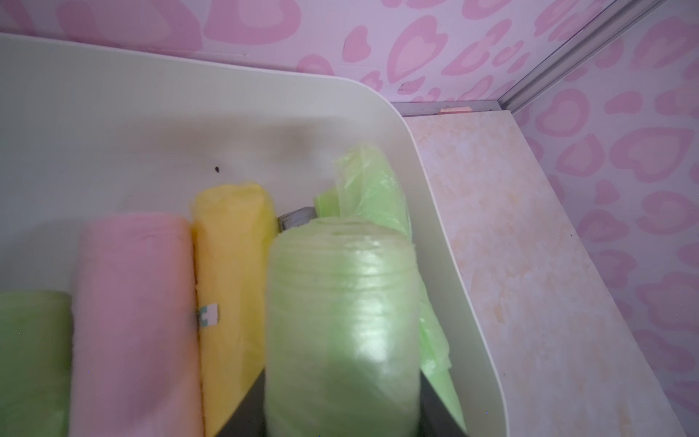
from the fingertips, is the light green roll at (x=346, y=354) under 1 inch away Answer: No
